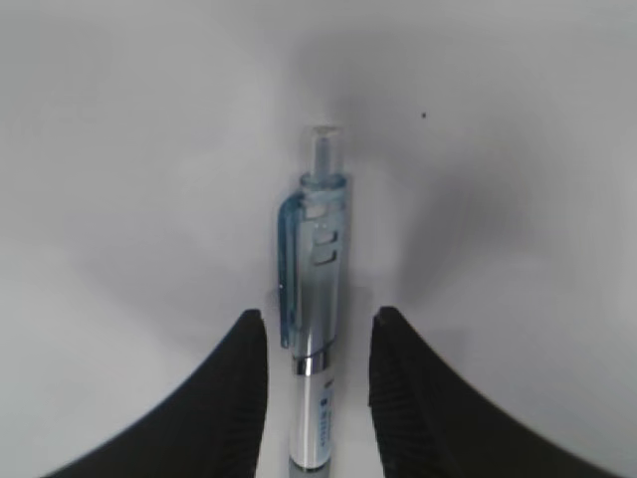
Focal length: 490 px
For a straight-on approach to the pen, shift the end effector 0.0 inches right and 0.1 inches down.
